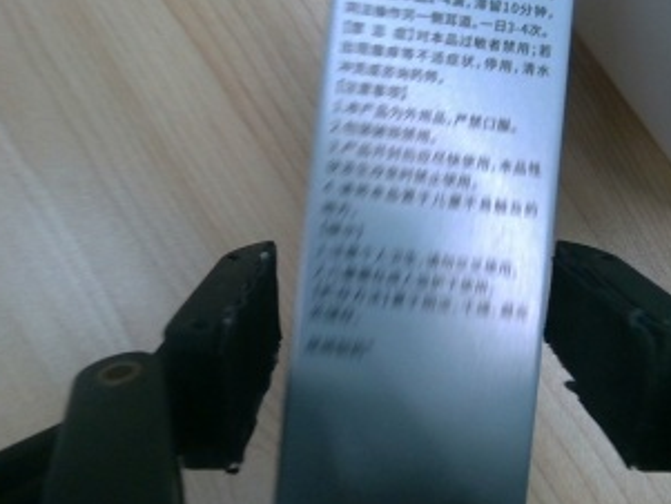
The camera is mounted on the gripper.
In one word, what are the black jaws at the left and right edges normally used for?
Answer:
Gripping
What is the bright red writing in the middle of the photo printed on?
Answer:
The writing is dark, not red
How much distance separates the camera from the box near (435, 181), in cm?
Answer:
8.8 centimeters.
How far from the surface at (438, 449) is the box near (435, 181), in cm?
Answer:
4.6 centimeters.
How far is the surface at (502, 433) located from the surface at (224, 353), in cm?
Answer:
4.6 centimeters.
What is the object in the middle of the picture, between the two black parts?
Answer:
A silvery box
